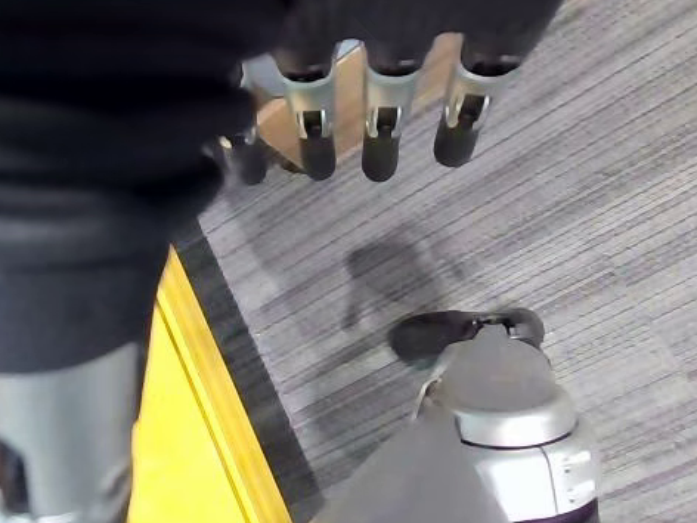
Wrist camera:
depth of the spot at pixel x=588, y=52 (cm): 60.7
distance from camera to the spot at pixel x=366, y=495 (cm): 20.8
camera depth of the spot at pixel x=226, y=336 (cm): 69.6
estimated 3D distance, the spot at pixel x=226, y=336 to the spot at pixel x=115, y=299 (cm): 65.9
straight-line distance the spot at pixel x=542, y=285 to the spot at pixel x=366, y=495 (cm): 47.0
